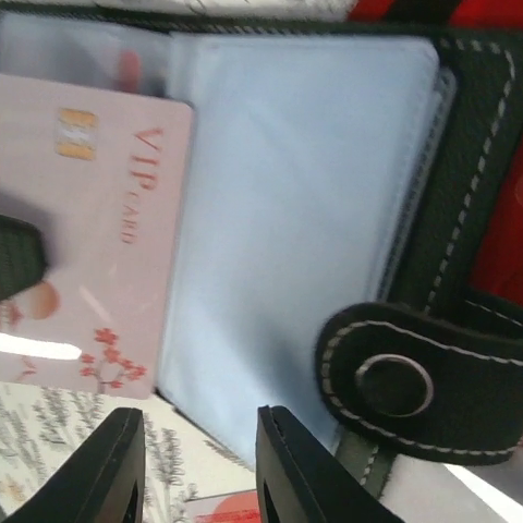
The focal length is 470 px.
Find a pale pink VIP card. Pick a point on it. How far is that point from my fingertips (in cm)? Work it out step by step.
Where the fingertips would meet: pixel (206, 432), depth ≈ 9.5 cm
Pale pink VIP card: pixel (77, 149), depth ≈ 11.5 cm
Ahead = object depth − fingertip depth = 11.5 − 9.5 = 2.0 cm
Right of the fingertips ≈ -3.1 cm
Down from the fingertips ≈ -6.2 cm
Straight-line distance = √(ahead² + right² + down²) = √(2.0² + (-3.1)² + (-6.2)²) = 7.2 cm
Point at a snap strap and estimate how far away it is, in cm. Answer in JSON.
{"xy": [434, 384], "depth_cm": 6.3}
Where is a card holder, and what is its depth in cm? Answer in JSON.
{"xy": [424, 351], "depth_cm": 6.3}
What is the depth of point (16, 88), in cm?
11.0
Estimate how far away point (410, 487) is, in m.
0.099
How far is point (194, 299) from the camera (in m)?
0.118
